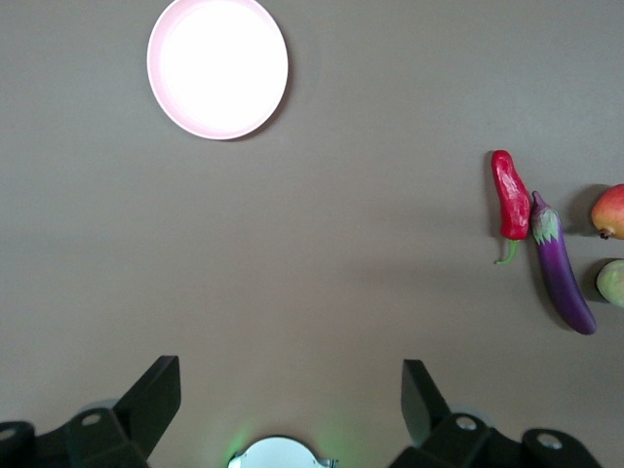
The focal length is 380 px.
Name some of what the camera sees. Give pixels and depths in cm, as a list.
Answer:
- pink plate (216, 65): 53.9 cm

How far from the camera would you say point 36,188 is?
598 millimetres

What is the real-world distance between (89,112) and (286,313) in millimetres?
436

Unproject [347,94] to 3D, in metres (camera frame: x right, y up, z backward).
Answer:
(0.047, 0.210, -0.549)

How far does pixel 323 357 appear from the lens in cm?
64.5

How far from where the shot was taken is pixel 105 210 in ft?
1.97

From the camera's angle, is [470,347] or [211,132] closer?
[211,132]

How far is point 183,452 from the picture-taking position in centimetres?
70.2

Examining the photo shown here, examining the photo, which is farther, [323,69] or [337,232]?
[337,232]

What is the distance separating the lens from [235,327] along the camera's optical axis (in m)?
0.64

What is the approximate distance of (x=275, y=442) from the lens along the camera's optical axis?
68.1cm

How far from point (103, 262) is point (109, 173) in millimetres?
149

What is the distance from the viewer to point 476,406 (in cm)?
65.3

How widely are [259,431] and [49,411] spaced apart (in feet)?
1.28

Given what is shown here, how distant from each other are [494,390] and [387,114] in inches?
19.55

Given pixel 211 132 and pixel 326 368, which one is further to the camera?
pixel 326 368

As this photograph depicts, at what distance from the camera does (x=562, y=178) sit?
56.6cm

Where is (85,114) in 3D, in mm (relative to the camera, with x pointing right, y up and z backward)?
(-349, 188, -569)
